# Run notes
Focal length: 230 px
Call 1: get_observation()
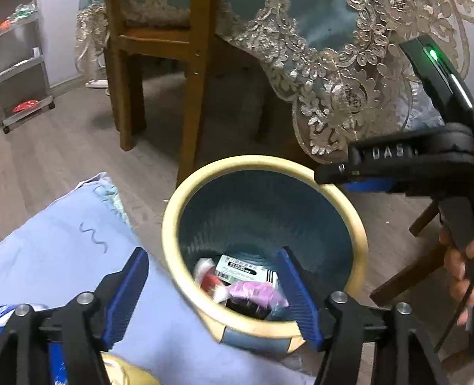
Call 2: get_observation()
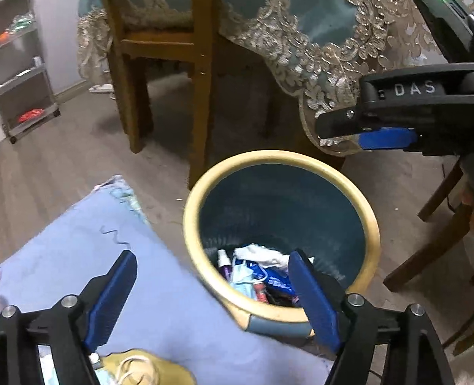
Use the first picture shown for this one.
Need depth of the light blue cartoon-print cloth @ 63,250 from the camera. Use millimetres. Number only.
227

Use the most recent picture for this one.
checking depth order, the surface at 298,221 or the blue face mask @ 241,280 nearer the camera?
blue face mask @ 241,280

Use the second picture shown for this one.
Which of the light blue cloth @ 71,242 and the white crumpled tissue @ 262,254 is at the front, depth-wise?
light blue cloth

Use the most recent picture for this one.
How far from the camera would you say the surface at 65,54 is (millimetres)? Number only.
959

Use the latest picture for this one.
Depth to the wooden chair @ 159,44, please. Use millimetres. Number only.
426

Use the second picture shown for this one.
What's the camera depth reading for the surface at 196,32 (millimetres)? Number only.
369

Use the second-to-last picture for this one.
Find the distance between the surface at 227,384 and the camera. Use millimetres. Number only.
166

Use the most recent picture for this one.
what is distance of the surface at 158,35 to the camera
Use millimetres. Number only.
445

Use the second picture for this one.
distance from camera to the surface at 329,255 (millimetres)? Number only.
389

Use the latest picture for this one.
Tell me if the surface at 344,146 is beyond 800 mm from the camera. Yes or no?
No.

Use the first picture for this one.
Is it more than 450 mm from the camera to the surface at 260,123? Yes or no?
Yes.

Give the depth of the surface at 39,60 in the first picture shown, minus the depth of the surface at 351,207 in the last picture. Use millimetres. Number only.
390

